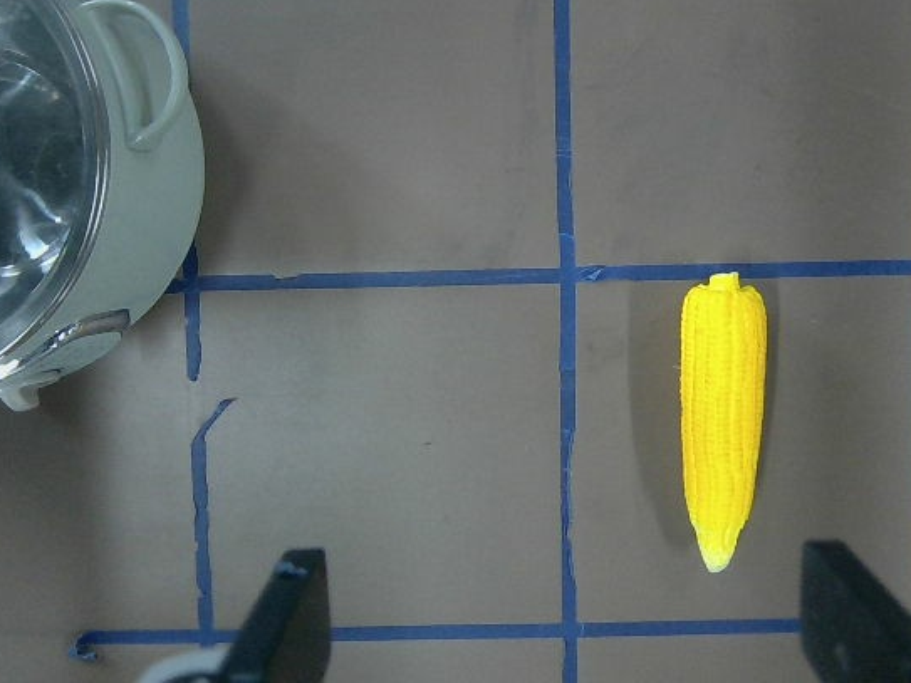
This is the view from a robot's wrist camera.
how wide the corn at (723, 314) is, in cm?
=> ~4.7cm.
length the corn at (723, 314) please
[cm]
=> ~18.6cm.
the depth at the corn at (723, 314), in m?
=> ~0.460m.
